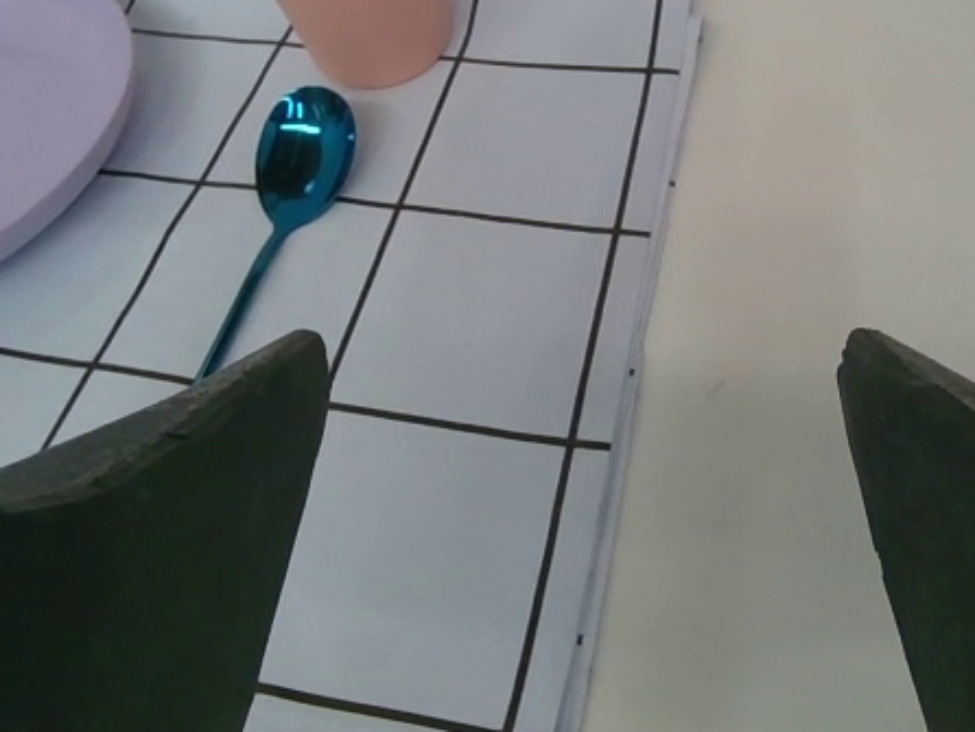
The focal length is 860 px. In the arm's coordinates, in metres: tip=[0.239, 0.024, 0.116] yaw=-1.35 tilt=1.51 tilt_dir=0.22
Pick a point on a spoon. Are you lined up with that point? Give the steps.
Spoon: pixel (307, 149)
Spot straight below the gripper: (617, 541)
Offset right in the image ≈ -0.109 m
Offset up in the image ≈ 0.139 m
Image right, in the arm's axes = (cos(yaw), sin(yaw)) = (cos(-1.35), sin(-1.35)) = (0.219, -0.976)
Image up, in the arm's axes = (-sin(yaw), cos(yaw)) = (0.976, 0.219)
Move = offset right × image right + offset up × image up = -0.109 × (0.219, -0.976) + 0.139 × (0.976, 0.219) = (0.112, 0.137) m
Goal = tip + move = (0.239, 0.024) + (0.112, 0.137) = (0.351, 0.161) m
Length of the move = √(0.112² + 0.137²) = 0.177 m
Lined up (within 0.02 m)? 0.177 ≥ 0.02, so no
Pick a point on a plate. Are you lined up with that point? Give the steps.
Plate: pixel (9, 53)
Spot straight below the gripper: (617, 541)
Offset right in the image ≈ -0.266 m
Offset up in the image ≈ 0.221 m
Image right, in the arm's axes = (cos(yaw), sin(yaw)) = (cos(-1.35), sin(-1.35)) = (0.219, -0.976)
Image up, in the arm's axes = (-sin(yaw), cos(yaw)) = (0.976, 0.219)
Move = offset right × image right + offset up × image up = -0.266 × (0.219, -0.976) + 0.221 × (0.976, 0.219) = (0.157, 0.308) m
Goal = tip + move = (0.239, 0.024) + (0.157, 0.308) = (0.396, 0.332) m
Length of the move = √(0.157² + 0.308²) = 0.346 m
Lined up (within 0.02 m)? 0.346 ≥ 0.02, so no
